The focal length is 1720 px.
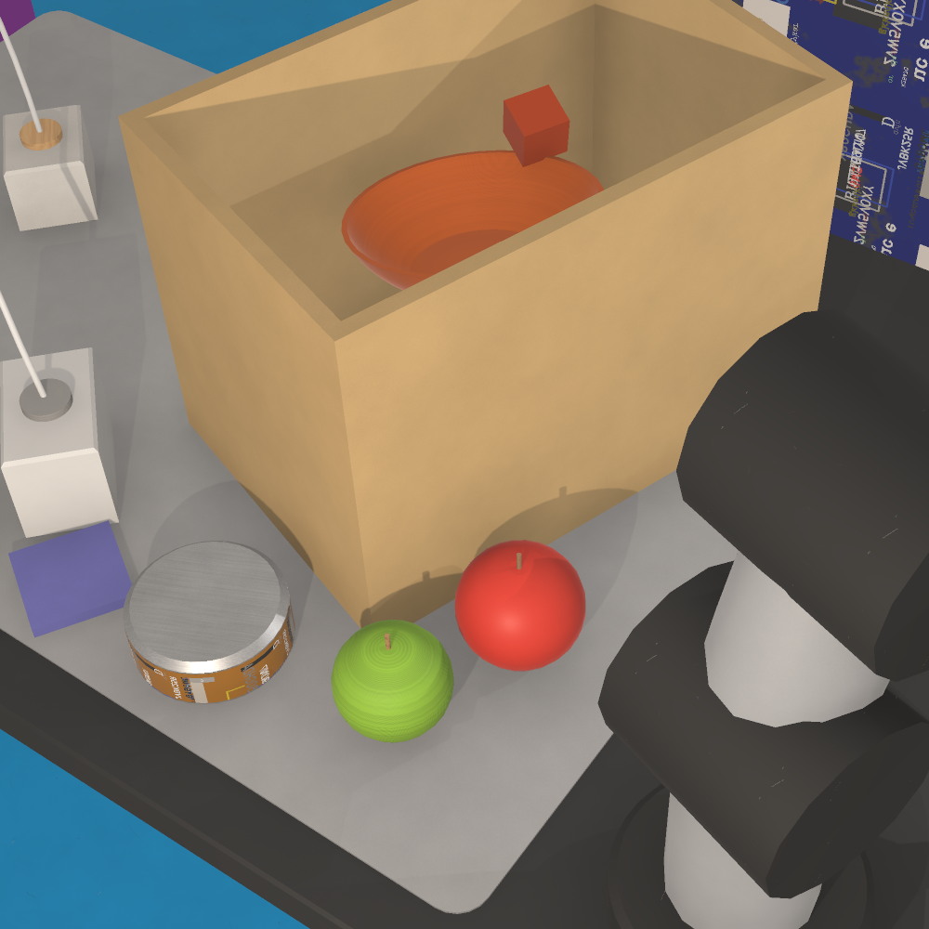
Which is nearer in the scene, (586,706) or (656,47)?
(586,706)

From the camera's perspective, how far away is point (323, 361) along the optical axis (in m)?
0.756

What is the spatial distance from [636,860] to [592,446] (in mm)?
229

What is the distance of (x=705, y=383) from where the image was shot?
3.053 ft

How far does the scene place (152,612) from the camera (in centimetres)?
87.2

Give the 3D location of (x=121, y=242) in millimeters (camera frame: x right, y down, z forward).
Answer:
(-224, -145, 1120)

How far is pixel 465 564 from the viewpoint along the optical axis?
899 millimetres

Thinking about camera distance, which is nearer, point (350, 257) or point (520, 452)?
point (520, 452)

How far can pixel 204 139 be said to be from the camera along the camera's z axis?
874 millimetres

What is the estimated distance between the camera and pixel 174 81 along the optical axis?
1.236 meters

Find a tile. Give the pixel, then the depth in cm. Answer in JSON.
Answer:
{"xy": [71, 578], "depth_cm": 92.4}

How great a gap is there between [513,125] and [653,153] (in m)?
0.114

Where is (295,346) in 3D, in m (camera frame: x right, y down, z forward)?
(-0.076, -0.053, 0.778)

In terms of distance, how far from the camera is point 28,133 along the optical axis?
1.112 meters

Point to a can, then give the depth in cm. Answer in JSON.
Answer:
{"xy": [209, 621], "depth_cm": 86.6}

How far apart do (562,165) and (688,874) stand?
39.8 cm

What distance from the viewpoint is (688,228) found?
2.735ft

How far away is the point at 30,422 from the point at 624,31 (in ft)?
1.297

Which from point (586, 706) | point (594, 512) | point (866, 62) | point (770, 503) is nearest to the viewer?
point (770, 503)
